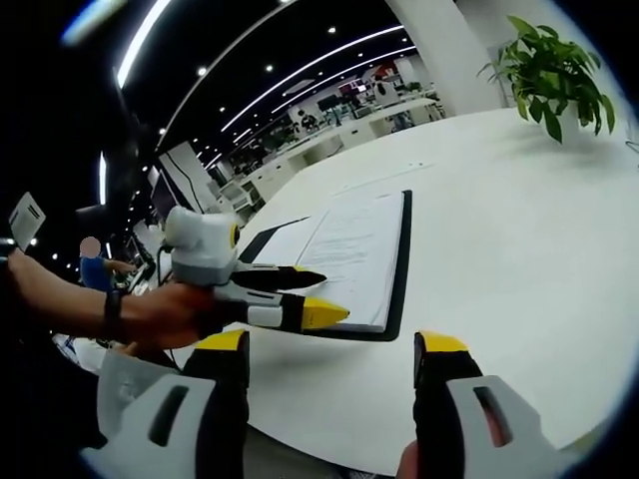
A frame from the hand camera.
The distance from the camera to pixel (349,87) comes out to 159.5 inches.
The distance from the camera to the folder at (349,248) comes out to 13.4 inches.
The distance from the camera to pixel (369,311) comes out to 8.8 inches.
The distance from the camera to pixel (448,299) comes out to 7.6 inches.
